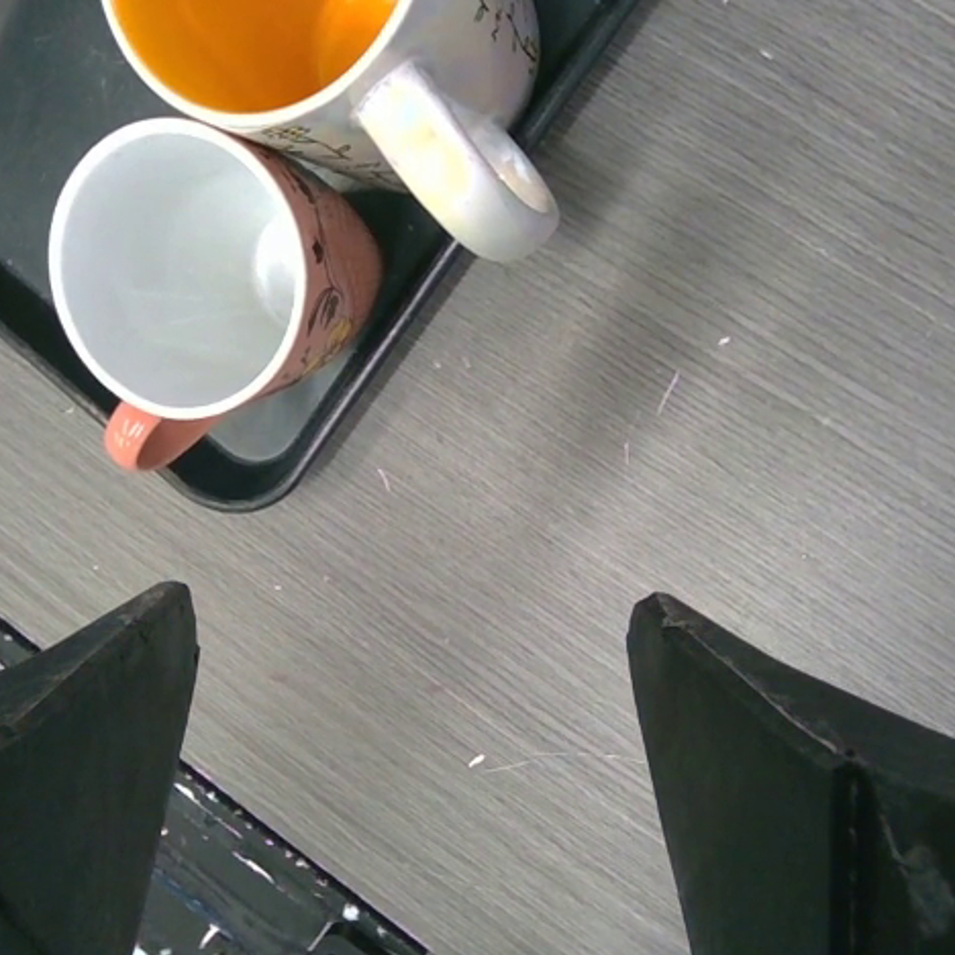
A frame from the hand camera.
Question: Is the black tray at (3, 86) right of the gripper or left of it? Return JSON.
Answer: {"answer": "left"}

Question: What is the remaining forward travel for the fingers to reach the black tray? Measure in centimetres. Return JSON.
Answer: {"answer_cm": 28.4}

